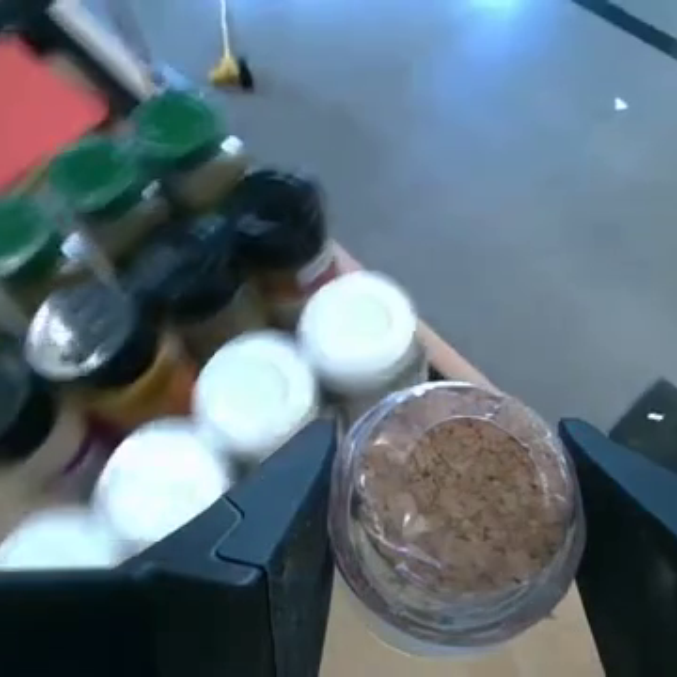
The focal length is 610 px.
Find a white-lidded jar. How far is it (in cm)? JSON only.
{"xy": [164, 478], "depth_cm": 21.0}
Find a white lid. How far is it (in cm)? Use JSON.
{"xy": [256, 384], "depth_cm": 22.6}
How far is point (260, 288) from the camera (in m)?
0.279
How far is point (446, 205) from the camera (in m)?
1.489
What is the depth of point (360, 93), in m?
1.692
